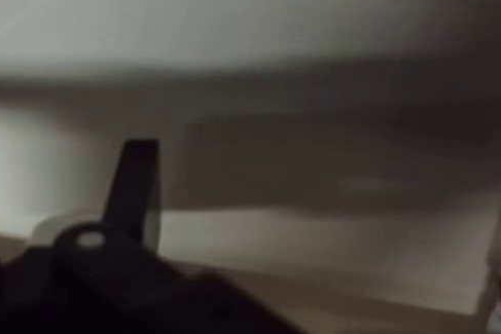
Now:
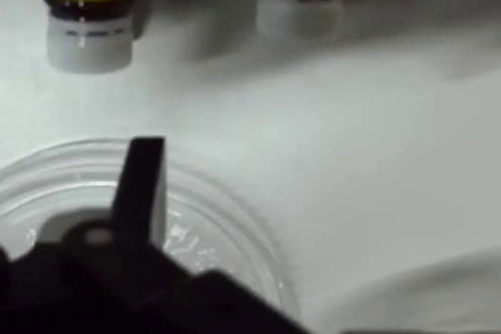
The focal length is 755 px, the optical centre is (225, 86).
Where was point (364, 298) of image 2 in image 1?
out of view
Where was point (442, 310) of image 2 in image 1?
out of view
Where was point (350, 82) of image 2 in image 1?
out of view
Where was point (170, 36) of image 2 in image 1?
out of view
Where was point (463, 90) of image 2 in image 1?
out of view
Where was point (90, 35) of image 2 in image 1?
out of view
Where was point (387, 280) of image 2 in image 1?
out of view
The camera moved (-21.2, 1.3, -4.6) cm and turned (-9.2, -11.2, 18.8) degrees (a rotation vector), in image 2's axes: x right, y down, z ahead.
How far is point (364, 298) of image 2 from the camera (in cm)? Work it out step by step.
Same point in image 1: out of view, so can't triangulate
Depth by eye ≈ 23.8 cm
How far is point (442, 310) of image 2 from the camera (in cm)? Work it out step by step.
Same point in image 1: out of view, so can't triangulate
Depth by eye ≈ 24.1 cm
